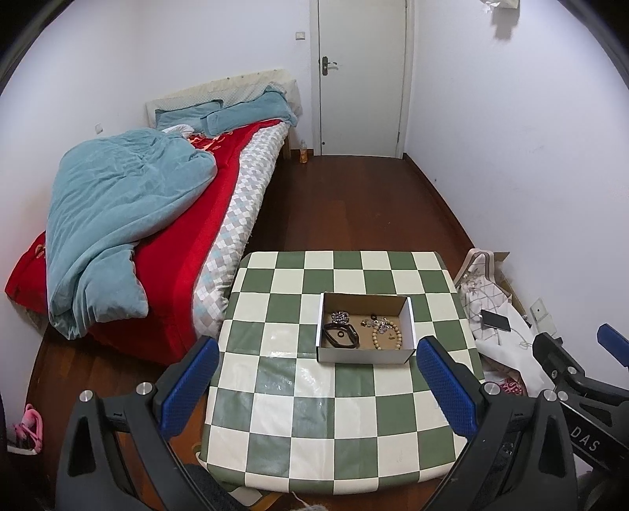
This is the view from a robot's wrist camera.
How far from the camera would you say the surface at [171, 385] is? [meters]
0.070
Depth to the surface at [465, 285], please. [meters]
0.839
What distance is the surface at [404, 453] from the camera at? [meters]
0.306
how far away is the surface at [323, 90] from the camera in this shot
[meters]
1.760
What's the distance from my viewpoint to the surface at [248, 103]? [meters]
1.655
